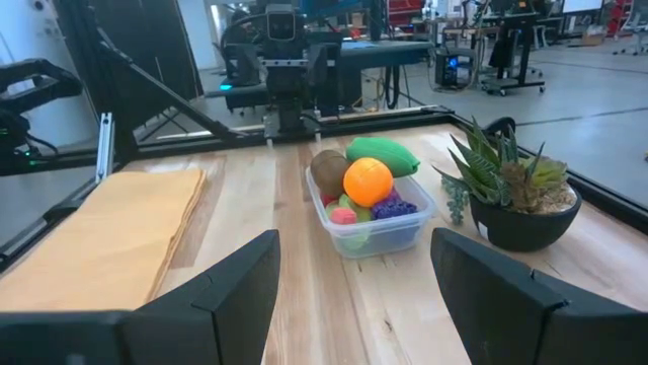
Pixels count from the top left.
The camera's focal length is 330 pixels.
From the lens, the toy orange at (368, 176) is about 35 centimetres away.
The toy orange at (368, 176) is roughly 5 centimetres across.
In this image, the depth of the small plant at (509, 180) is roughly 30 centimetres.
